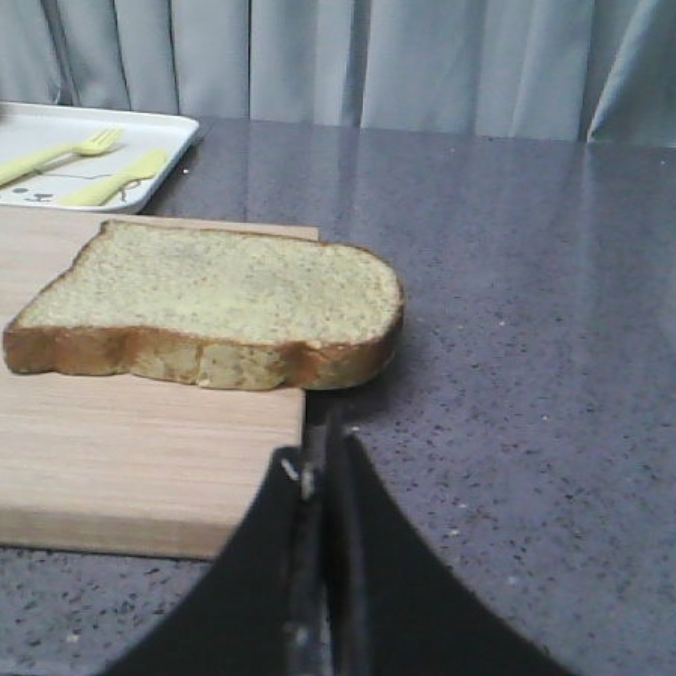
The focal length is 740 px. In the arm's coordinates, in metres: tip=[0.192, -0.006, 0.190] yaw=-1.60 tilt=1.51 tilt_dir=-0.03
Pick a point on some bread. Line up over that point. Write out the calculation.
Bread: at (211, 306)
Where the gripper would land: below the picture
Error right in the picture ≈ -0.039 m
Error up in the picture ≈ 0.163 m
Picture right, in the arm's axes = (cos(yaw), sin(yaw)) = (cos(-1.60), sin(-1.60)) = (-0.029, -1.000)
Picture up, in the arm's axes = (-sin(yaw), cos(yaw)) = (1.000, -0.029)
Move = error right · picture right + error up · picture up = -0.039 · (-0.029, -1.000) + 0.163 · (1.000, -0.029) = (0.164, 0.034) m
New position = tip + move = (0.192, -0.006) + (0.164, 0.034) = (0.356, 0.028) m
Distance to move = √(0.164² + 0.034²) = 0.167 m
Already lined up (within 0.02 m)? 0.167 ≥ 0.02, so no
